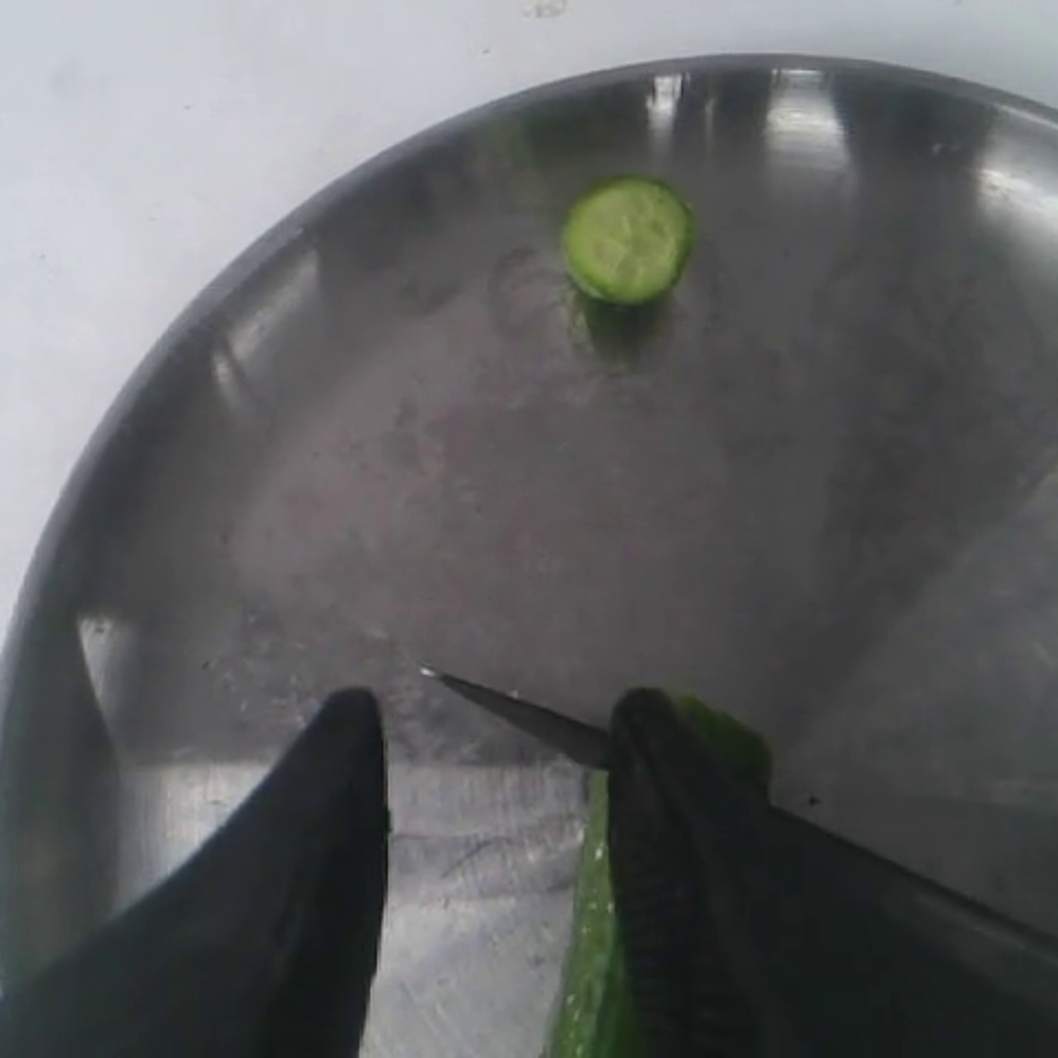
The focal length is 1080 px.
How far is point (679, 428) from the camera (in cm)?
19.9
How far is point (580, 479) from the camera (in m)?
0.197
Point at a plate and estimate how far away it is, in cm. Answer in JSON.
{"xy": [860, 494], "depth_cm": 19.6}
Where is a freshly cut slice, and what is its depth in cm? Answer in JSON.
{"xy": [629, 230], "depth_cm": 19.3}
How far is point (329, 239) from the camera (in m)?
0.203
